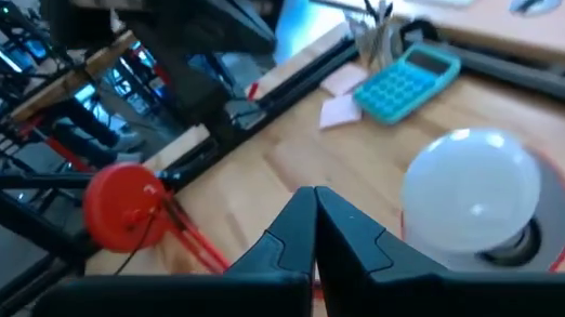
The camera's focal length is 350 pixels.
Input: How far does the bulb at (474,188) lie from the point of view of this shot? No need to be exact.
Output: 9 inches.
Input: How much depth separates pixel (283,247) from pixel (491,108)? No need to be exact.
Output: 16 inches.
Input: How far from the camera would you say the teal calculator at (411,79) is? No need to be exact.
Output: 22 inches.
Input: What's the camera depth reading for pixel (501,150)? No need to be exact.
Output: 9 inches.
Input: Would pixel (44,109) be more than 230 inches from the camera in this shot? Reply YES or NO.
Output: NO.
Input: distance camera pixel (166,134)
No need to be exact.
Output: 102 inches.
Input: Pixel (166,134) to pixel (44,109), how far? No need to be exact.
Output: 32 inches.
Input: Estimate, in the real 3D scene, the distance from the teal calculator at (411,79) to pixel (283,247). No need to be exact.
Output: 22 inches.
